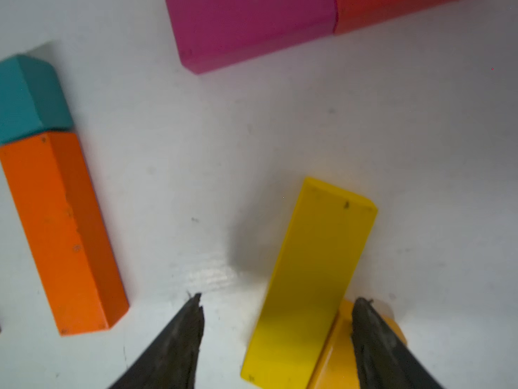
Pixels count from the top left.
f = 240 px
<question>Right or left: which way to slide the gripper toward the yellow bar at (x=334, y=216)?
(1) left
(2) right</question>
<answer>2</answer>
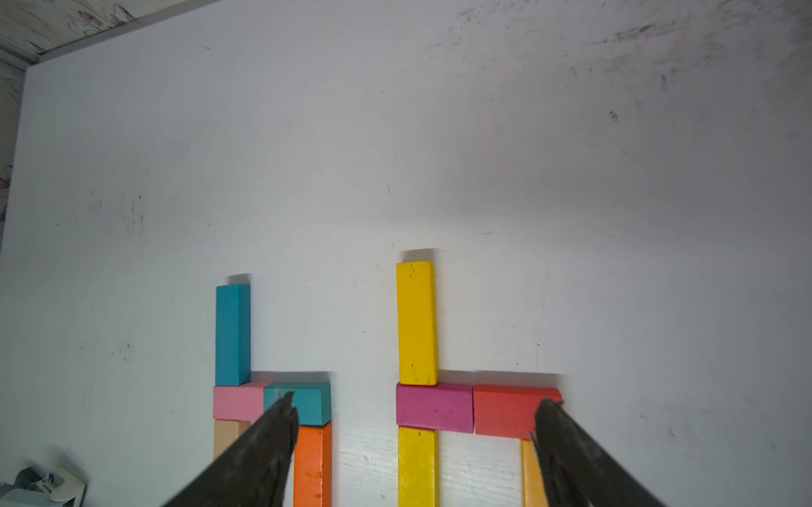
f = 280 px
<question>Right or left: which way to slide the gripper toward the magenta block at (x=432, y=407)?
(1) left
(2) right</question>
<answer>2</answer>
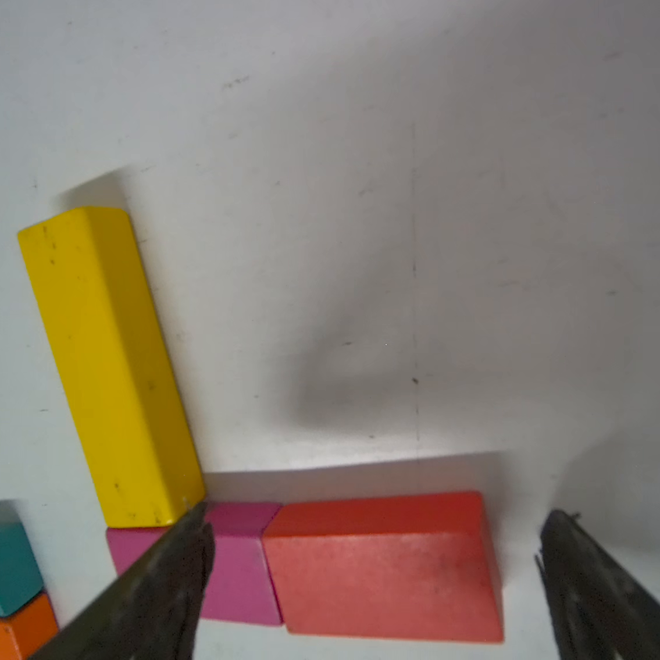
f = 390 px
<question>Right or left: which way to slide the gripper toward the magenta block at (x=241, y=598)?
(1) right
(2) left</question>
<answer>2</answer>
